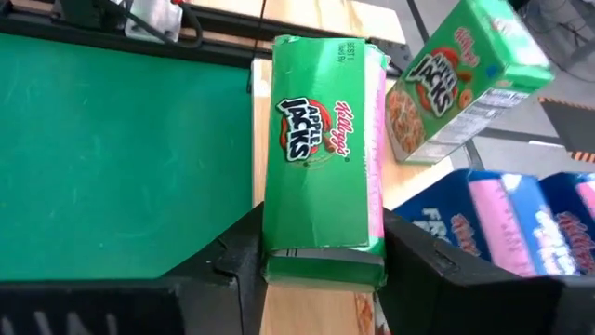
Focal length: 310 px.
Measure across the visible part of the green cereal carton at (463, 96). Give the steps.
Real size: about 7.9 cm
Edges: (425, 43), (485, 126)
Size in the image = sqrt((485 - 425)^2 + (126 - 43)^2) = 102 px
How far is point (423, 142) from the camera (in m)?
0.246
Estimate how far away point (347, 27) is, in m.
0.425
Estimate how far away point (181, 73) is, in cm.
31.5
